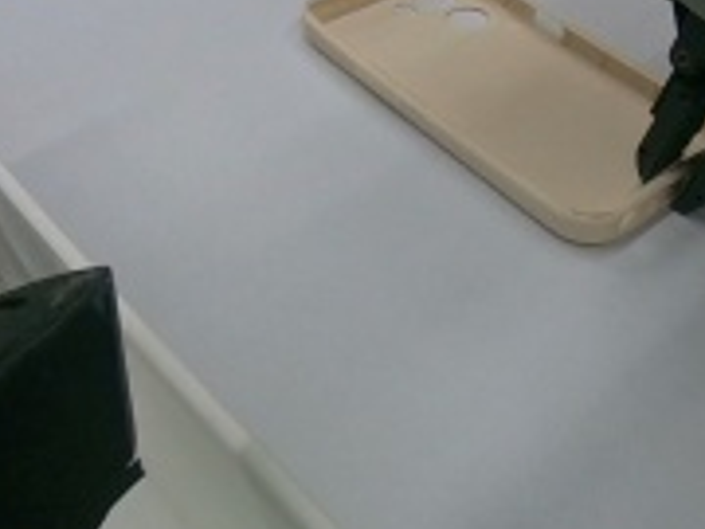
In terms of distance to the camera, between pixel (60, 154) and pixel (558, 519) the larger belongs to pixel (60, 154).
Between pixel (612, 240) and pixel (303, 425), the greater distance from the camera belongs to pixel (612, 240).
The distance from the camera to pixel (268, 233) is 10.8 inches.
